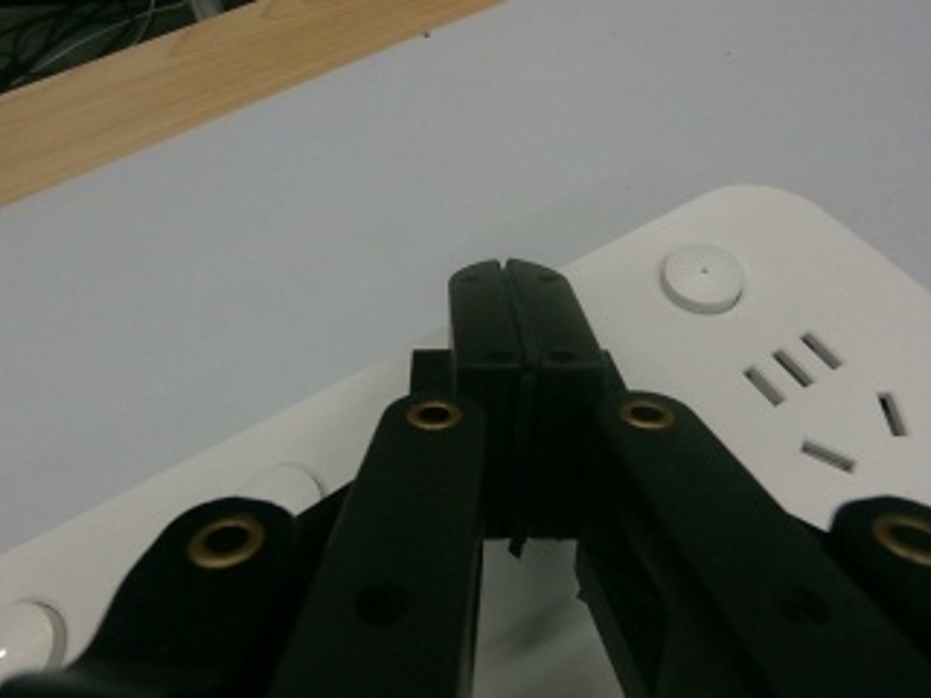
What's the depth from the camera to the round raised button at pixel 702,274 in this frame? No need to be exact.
12 cm
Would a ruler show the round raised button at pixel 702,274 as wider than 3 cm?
no
